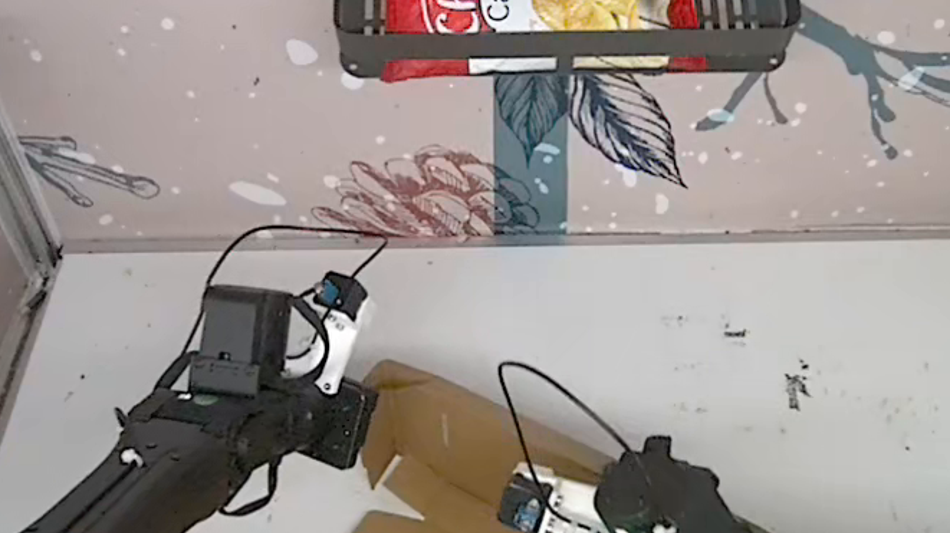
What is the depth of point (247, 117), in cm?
114.8
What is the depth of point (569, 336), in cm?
118.9
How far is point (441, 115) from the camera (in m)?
1.151
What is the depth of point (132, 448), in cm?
60.3
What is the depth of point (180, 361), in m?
0.731
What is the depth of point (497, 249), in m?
1.267
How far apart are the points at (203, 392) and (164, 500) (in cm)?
15.0
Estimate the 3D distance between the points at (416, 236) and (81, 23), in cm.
43.5
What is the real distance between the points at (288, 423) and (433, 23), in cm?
37.0
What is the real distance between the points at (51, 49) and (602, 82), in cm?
57.9
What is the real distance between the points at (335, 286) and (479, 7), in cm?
27.5
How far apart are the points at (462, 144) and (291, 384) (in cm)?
46.8
